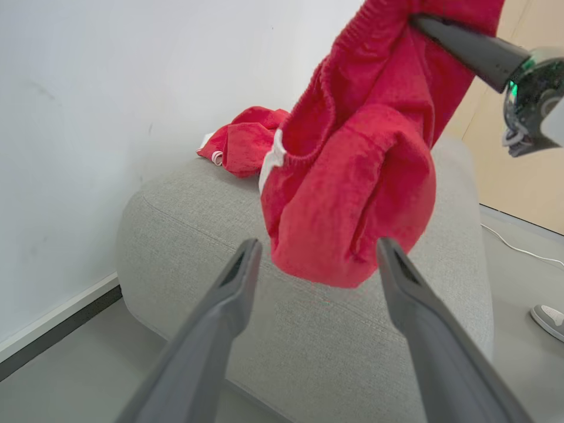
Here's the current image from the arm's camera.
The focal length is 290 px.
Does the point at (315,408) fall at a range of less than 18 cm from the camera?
nope
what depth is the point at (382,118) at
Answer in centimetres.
18.2 cm
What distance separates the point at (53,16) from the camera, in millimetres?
384 mm
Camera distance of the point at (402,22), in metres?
0.184 m
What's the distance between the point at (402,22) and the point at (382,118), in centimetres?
6.6 cm
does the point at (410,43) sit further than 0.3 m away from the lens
nope
